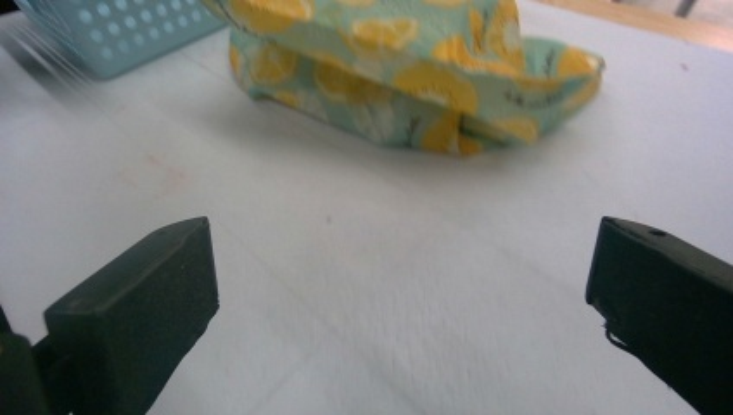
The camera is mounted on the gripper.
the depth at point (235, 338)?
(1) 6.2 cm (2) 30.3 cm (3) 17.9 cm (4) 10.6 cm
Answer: (3)
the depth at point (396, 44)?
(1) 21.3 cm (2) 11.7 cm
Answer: (1)
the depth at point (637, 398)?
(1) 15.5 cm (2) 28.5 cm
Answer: (1)
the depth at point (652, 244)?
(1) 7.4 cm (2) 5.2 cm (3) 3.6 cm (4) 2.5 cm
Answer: (1)
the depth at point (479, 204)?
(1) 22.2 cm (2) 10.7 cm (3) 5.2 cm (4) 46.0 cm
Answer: (1)
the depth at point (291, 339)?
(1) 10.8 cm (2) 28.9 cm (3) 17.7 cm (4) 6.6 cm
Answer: (3)
